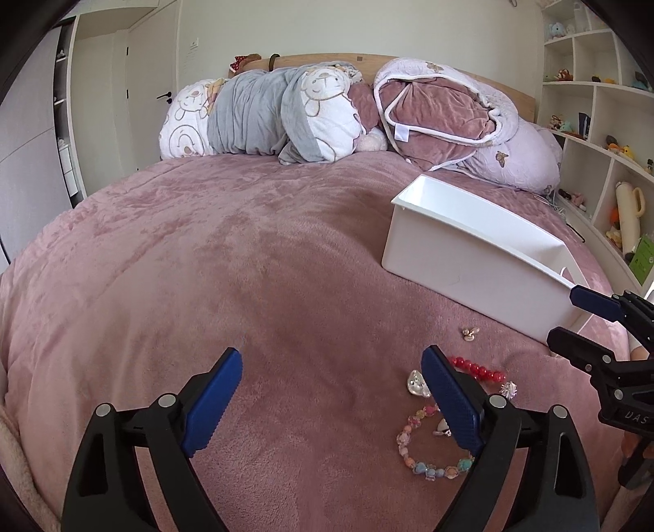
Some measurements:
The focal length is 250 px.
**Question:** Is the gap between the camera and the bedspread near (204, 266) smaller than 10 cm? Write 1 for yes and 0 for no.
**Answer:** 0

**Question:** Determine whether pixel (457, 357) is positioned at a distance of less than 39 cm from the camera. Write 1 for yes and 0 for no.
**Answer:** 1

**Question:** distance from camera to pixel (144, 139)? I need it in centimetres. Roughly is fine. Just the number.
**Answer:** 165

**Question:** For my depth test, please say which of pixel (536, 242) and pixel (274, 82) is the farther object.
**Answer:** pixel (274, 82)

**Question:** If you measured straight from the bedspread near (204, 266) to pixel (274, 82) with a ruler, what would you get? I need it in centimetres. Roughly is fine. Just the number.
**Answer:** 86

